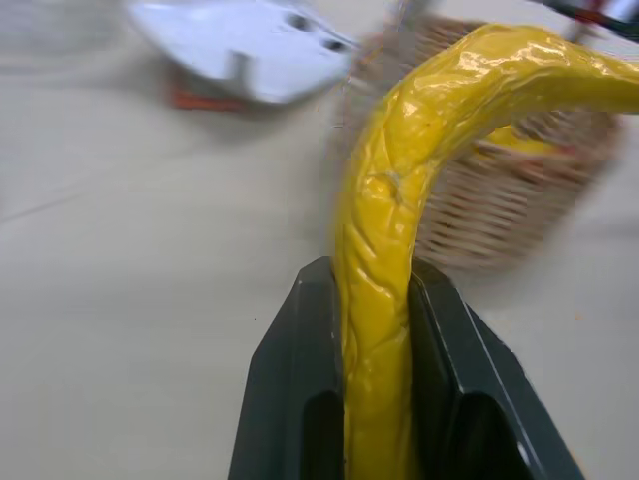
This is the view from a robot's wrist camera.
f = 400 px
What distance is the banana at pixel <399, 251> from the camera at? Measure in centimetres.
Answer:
roughly 7.1 centimetres
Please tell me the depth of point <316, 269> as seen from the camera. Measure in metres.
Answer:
roughly 0.076 metres
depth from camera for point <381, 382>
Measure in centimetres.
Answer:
roughly 6.5 centimetres
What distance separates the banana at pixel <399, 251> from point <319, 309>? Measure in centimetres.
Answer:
roughly 1.9 centimetres
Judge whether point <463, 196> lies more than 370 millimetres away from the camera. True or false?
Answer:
false
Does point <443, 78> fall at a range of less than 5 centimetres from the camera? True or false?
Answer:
false
